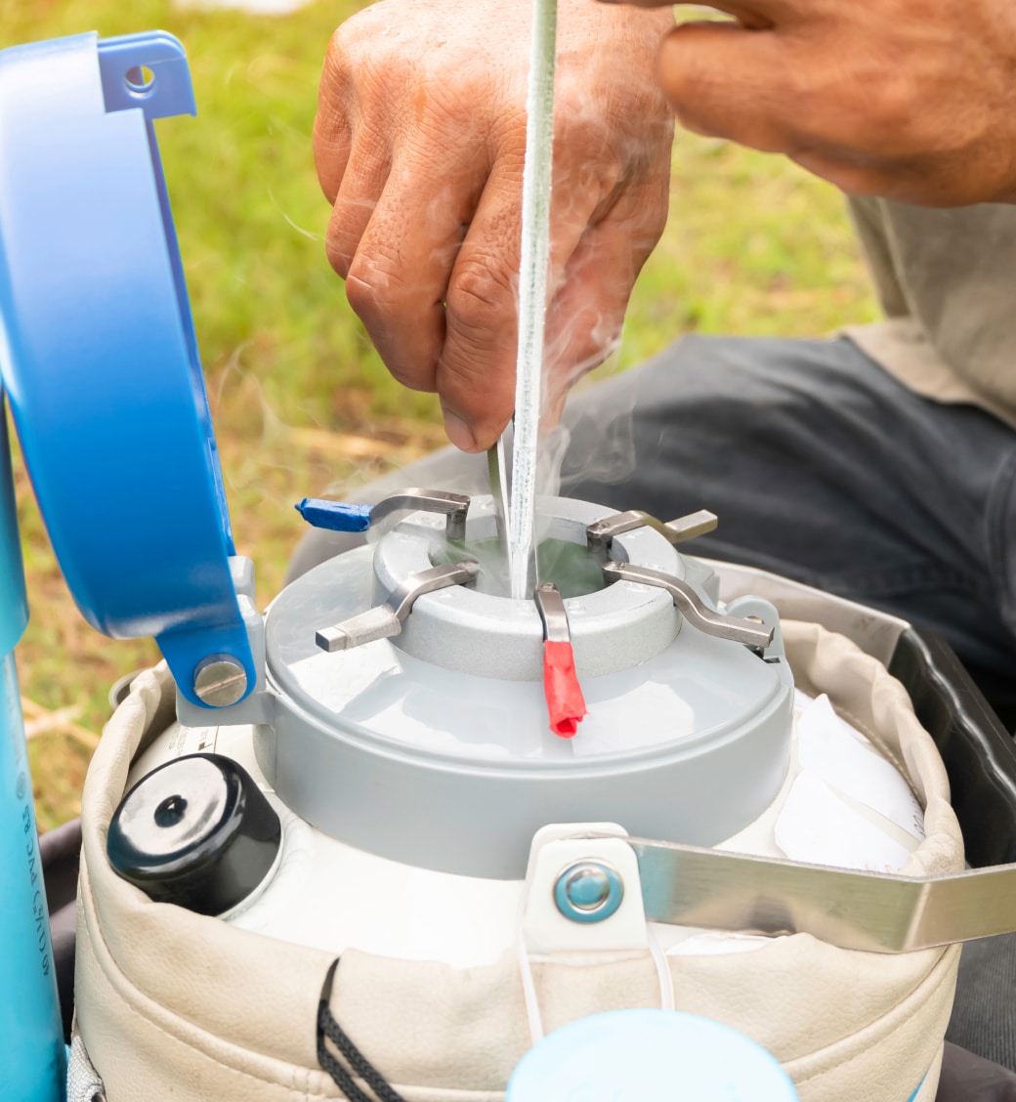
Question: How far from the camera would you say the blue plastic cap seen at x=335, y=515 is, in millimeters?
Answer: 670

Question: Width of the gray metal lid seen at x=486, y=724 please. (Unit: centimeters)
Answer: 17

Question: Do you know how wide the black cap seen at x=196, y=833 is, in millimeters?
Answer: 56

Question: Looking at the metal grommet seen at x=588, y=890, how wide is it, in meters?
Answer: 0.02

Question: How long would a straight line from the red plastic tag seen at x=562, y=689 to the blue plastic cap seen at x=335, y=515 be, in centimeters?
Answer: 15

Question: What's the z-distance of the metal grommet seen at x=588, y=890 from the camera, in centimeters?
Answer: 54

